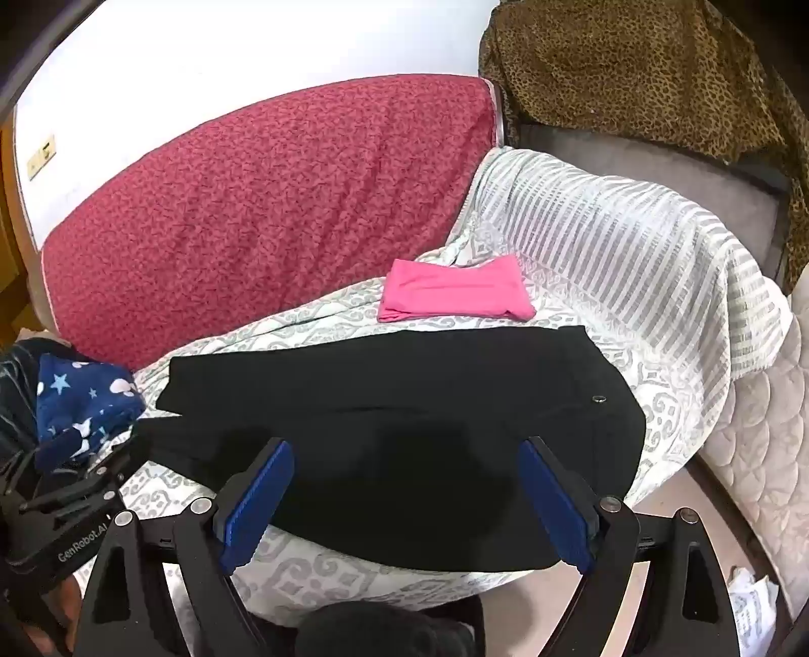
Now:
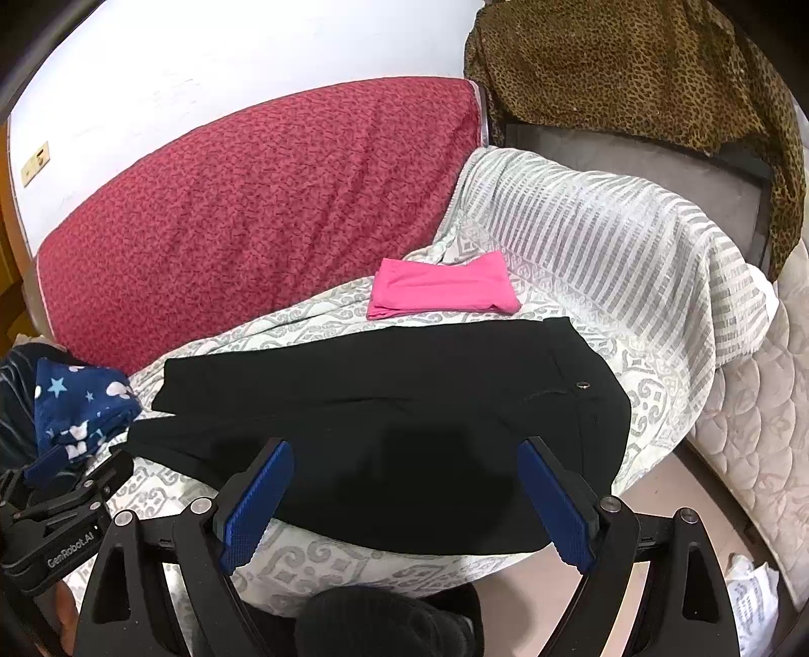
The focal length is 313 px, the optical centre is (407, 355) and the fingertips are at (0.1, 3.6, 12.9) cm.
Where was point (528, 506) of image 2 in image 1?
[528, 507]
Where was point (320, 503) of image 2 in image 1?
[319, 505]
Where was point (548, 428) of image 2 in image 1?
[561, 444]
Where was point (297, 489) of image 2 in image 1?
[298, 493]
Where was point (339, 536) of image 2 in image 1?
[345, 550]
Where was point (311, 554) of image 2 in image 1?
[317, 567]
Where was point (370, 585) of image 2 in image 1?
[376, 600]
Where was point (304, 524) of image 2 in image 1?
[310, 536]
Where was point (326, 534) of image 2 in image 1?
[333, 548]
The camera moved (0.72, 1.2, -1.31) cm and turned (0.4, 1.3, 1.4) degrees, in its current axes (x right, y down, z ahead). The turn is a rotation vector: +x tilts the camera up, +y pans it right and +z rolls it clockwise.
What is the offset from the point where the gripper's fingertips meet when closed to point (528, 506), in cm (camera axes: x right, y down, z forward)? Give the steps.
Match in image 1: (528, 507)
Lens distortion: too large to triangulate
Depth ≈ 26.9 cm
Right of the camera ≈ 12.0 cm
Down from the camera ≈ 15.1 cm
From the fingertips = (right, down, depth) − fingertips = (12.0, 15.1, 26.9) − (0.1, 3.6, 12.9) = (11.9, 11.5, 14.0) cm
Between the fingers? no
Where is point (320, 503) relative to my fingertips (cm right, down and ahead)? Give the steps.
Match in image 1: (319, 505)
Lens distortion: too large to triangulate
Depth ≈ 29.4 cm
Right of the camera ≈ -9.1 cm
Down from the camera ≈ 15.6 cm
From the fingertips = (right, down, depth) − fingertips = (-9.1, 15.6, 29.4) − (0.1, 3.6, 12.9) = (-9.2, 12.0, 16.5) cm
Between the fingers? no
